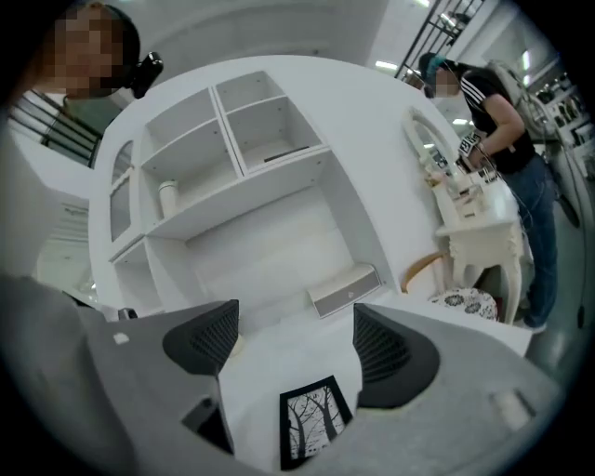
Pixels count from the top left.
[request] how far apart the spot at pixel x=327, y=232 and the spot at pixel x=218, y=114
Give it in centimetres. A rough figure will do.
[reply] 66 cm
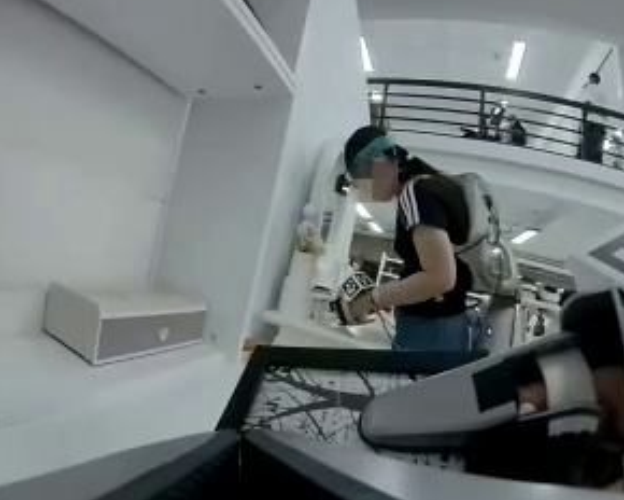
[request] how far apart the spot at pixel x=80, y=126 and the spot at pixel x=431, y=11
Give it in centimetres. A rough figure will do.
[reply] 507 cm
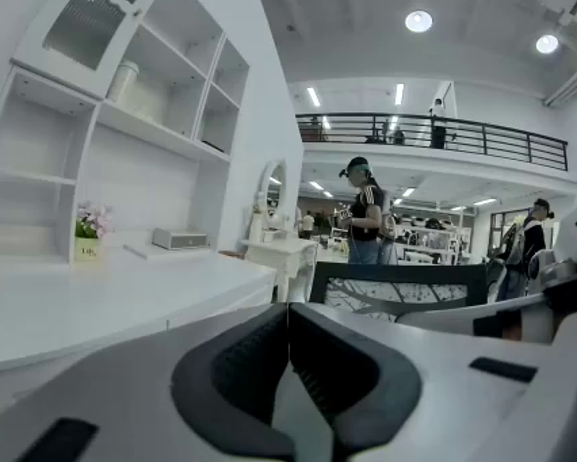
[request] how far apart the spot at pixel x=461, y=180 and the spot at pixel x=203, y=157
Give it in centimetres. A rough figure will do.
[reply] 574 cm
